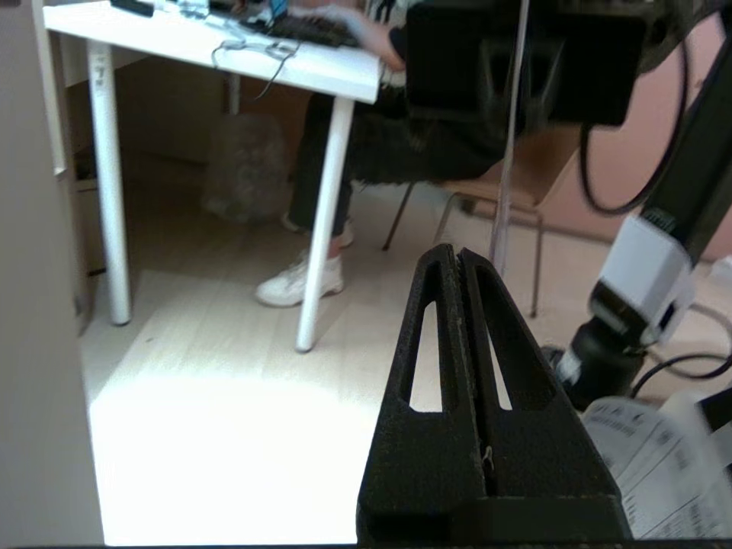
farther from camera: the spot at pixel (542, 24) or the spot at pixel (611, 367)? Answer in JSON.
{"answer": "spot at pixel (611, 367)"}
What is the direct line distance between the spot at pixel (611, 367) and the spot at pixel (729, 486)? Use millimeters. Answer in JSON.
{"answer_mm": 360}
Who is nearer to the camera, the spot at pixel (553, 63) or the spot at pixel (122, 366)? Answer in JSON.
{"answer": "spot at pixel (553, 63)"}
